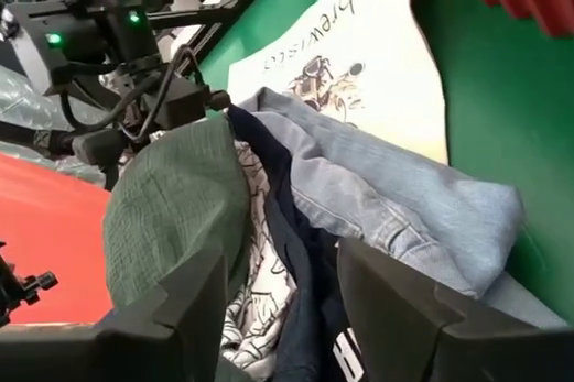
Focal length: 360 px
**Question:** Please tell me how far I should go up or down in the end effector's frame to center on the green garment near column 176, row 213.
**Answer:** 5.5 centimeters down

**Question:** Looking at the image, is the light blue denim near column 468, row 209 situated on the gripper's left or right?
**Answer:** right

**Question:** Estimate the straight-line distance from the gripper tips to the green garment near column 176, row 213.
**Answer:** approximately 19.0 centimeters

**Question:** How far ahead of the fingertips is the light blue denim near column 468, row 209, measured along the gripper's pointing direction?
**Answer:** approximately 8.0 centimeters

